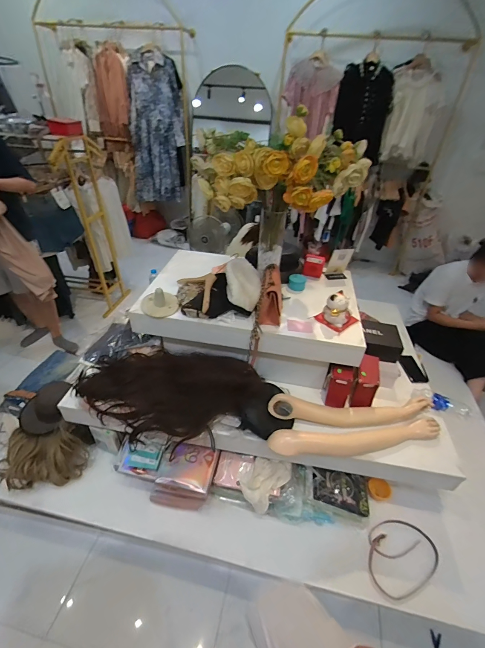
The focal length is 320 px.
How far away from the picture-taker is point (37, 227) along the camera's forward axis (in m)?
1.980

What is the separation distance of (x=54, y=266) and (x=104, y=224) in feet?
1.750

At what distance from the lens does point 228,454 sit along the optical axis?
4.085 ft

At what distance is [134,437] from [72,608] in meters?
0.677

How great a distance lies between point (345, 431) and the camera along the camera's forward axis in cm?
113.2

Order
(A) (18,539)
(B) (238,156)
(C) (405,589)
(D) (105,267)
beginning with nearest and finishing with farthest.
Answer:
(B) (238,156) → (C) (405,589) → (A) (18,539) → (D) (105,267)

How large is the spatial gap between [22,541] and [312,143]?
1.975m

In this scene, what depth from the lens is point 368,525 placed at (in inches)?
45.03

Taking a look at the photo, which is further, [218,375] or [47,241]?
[47,241]

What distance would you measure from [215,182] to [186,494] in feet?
3.487

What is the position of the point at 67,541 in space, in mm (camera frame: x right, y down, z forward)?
(-810, 1002, 1468)

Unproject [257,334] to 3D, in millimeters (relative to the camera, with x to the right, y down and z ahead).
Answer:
(55, 38, 1160)

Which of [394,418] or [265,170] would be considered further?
[394,418]

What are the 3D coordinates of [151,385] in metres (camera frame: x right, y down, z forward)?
(-0.328, 0.221, 1.139)

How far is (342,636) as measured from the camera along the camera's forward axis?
586 millimetres

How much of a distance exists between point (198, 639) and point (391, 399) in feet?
3.726

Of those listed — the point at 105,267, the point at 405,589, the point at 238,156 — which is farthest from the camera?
the point at 105,267

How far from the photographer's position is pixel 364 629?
1.160m

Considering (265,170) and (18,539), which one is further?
(18,539)

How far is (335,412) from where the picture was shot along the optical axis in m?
1.187

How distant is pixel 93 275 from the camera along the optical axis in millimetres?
2654

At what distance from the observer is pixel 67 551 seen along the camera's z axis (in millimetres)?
1453

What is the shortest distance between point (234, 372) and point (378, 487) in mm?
741
